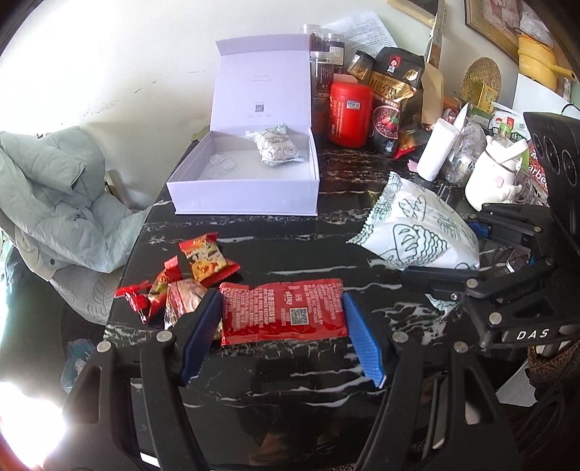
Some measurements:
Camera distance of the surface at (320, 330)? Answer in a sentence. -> The camera sees the surface at (320, 330) at a depth of 0.104 metres.
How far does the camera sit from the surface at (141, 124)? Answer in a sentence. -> The camera sees the surface at (141, 124) at a depth of 0.597 metres.
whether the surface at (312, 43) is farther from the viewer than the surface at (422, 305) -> yes
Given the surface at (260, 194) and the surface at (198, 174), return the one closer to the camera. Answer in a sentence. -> Of the two, the surface at (260, 194) and the surface at (198, 174), the one nearest the camera is the surface at (260, 194).
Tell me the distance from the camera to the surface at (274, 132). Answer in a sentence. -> The distance between the camera and the surface at (274, 132) comes out to 0.411 metres.
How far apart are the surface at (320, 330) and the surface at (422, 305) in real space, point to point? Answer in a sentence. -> The distance from the surface at (320, 330) to the surface at (422, 305) is 0.186 metres.
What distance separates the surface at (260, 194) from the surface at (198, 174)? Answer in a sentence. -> The Euclidean distance from the surface at (260, 194) to the surface at (198, 174) measures 0.175 metres.
